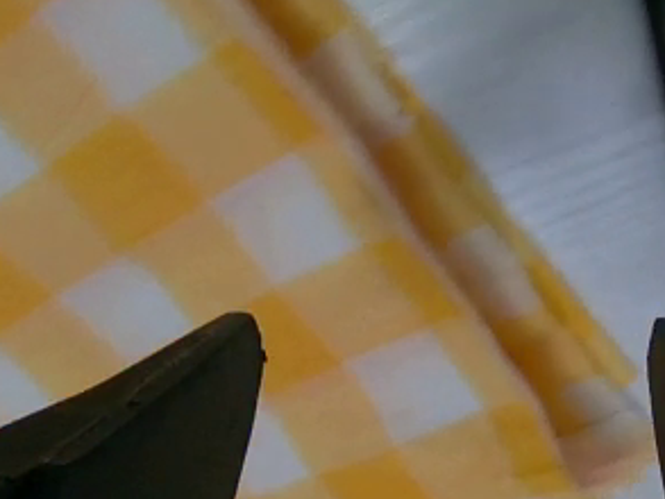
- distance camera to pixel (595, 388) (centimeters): 20.9
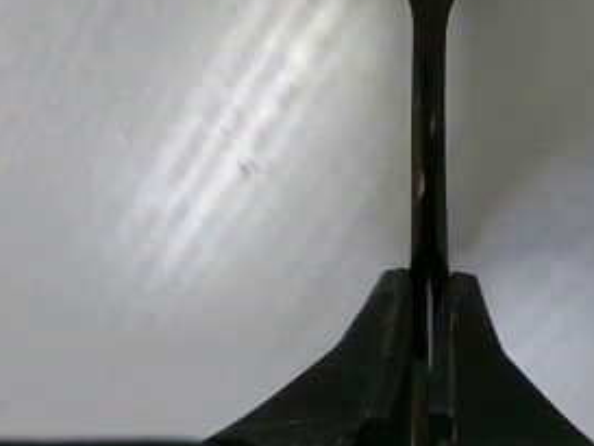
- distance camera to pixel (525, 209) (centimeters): 14.6
